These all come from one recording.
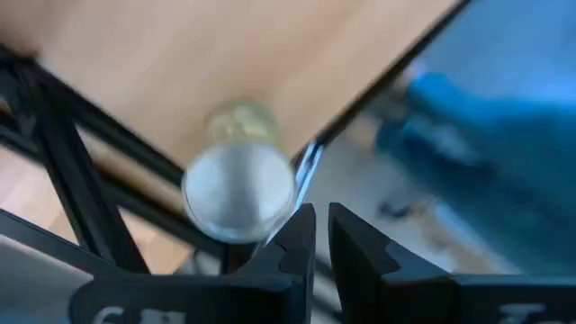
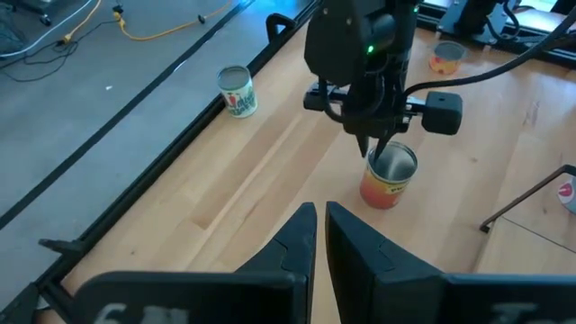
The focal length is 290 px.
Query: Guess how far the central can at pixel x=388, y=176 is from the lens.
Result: about 399 millimeters
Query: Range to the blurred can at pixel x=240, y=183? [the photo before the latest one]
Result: about 173 millimeters
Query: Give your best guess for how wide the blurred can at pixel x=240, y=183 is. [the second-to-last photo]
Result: about 66 millimeters
